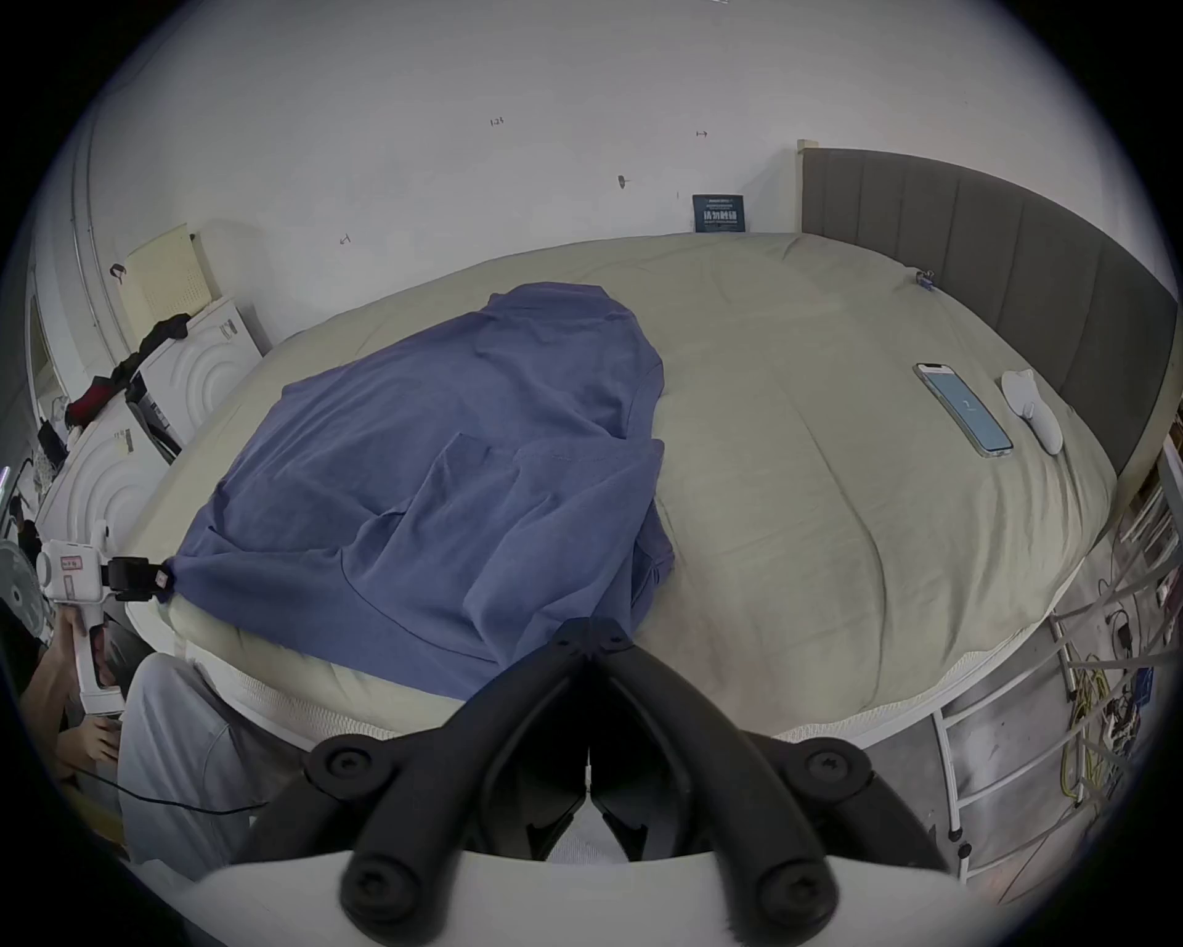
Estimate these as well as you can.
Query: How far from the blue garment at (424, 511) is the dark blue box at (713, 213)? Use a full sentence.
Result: Measured point to point, the dark blue box at (713, 213) and the blue garment at (424, 511) are 119.4 cm apart.
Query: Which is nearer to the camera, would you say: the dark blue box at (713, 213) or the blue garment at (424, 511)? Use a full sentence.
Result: Looking at the dark blue box at (713, 213) and the blue garment at (424, 511), what sits nearer the lens is the blue garment.
